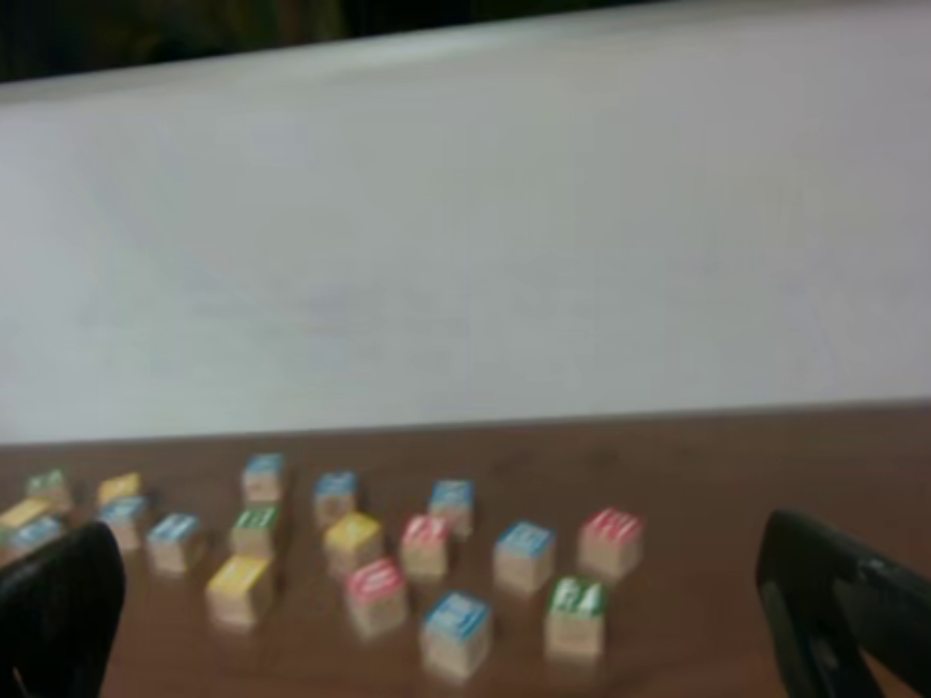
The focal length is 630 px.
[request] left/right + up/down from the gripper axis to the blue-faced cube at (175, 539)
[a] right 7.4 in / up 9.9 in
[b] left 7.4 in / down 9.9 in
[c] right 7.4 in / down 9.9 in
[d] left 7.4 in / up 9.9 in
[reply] b
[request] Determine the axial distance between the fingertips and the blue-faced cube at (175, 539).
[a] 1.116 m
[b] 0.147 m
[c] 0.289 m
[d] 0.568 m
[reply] c
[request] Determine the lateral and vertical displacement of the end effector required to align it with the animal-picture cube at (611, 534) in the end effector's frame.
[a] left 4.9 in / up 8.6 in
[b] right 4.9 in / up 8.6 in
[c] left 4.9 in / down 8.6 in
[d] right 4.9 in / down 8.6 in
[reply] d
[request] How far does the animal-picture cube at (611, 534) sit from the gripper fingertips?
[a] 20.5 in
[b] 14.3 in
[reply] b
